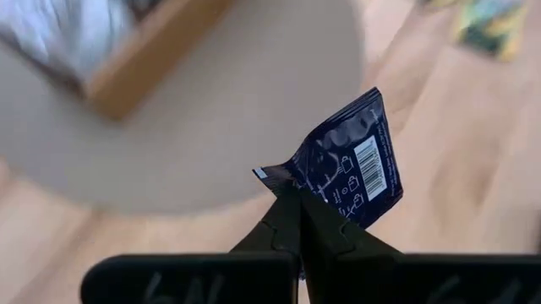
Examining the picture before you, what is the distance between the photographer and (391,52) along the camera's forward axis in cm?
28.4

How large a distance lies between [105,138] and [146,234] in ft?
0.295

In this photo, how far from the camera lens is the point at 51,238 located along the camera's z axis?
0.208 metres

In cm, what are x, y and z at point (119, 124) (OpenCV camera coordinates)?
(-13.3, -2.6, 23.6)

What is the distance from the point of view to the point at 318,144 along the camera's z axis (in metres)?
0.110

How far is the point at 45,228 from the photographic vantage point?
20.9 centimetres

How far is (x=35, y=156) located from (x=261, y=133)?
0.187 meters

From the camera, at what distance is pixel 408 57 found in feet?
0.931

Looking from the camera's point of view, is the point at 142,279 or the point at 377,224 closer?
the point at 142,279

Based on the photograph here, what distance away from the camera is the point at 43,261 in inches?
8.00

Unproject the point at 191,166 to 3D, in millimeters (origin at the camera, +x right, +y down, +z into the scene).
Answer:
(-69, 10, 232)

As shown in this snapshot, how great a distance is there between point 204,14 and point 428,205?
27.1 cm

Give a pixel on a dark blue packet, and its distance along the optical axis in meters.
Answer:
(351, 172), 0.122 meters

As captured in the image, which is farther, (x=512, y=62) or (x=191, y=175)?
(x=512, y=62)

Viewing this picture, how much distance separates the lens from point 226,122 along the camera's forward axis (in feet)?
0.807

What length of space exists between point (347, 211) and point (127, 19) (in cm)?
22.0

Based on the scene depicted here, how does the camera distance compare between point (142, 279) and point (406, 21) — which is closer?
point (142, 279)

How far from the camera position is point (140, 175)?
22.6cm
